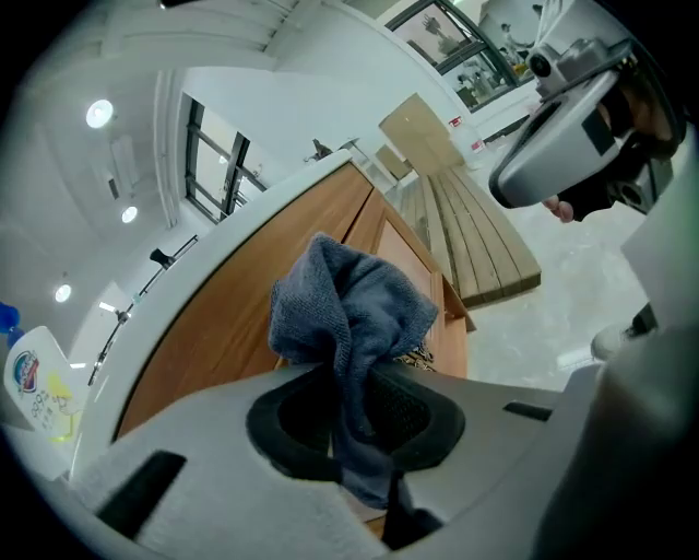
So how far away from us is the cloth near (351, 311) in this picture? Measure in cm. Seen from the camera, the cloth near (351, 311) lies at a depth of 9.6 cm.
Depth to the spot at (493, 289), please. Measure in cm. The spot at (493, 289) has a depth from the camera of 52.7 cm.
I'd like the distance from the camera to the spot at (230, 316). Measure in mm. In camera coordinates, the spot at (230, 316) has a depth of 97 mm.
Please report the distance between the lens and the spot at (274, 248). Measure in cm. The depth of the spot at (274, 248) is 13.5 cm.
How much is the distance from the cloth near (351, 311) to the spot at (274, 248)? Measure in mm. The Euclidean distance from the cloth near (351, 311) to the spot at (274, 248) measures 89 mm.
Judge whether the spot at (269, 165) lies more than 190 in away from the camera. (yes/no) No
